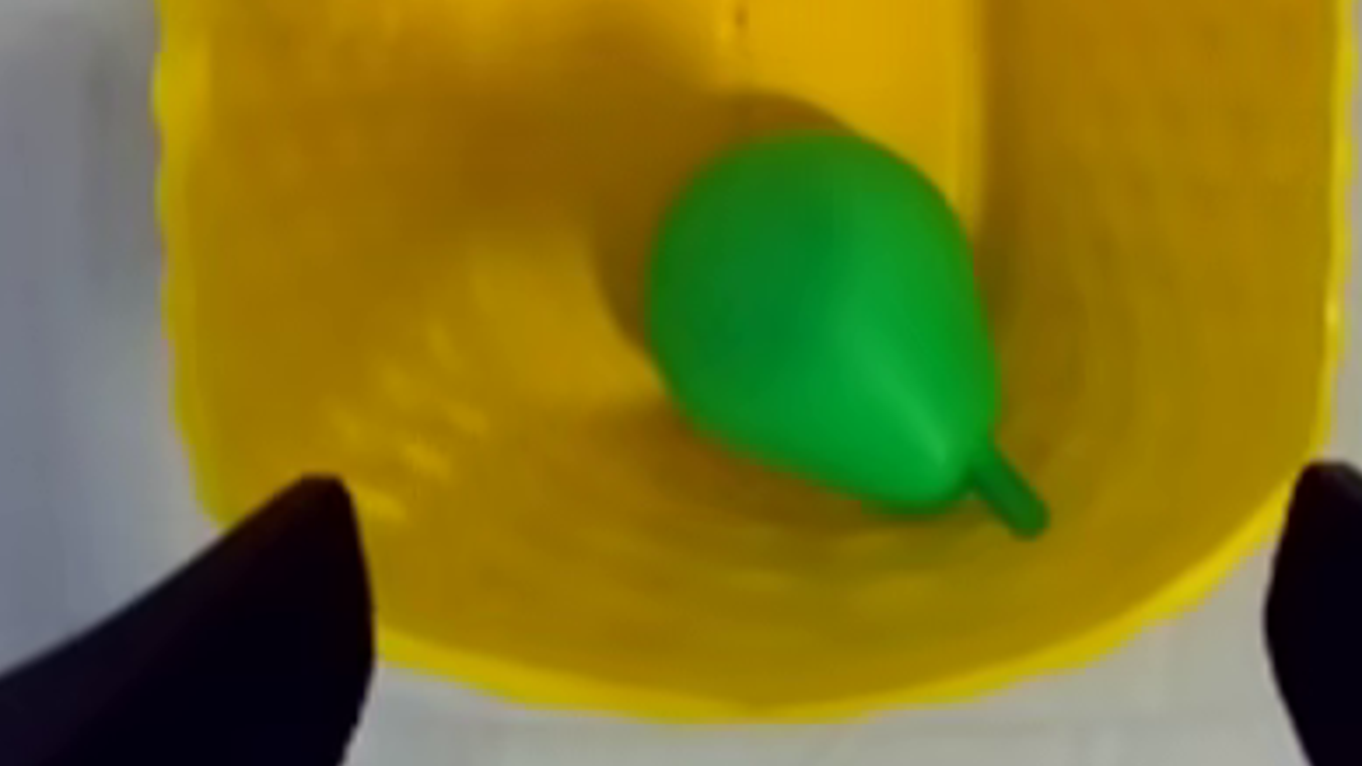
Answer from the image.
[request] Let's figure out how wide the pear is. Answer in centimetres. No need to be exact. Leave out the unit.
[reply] 6
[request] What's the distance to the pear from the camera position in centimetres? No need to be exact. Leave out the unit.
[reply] 25
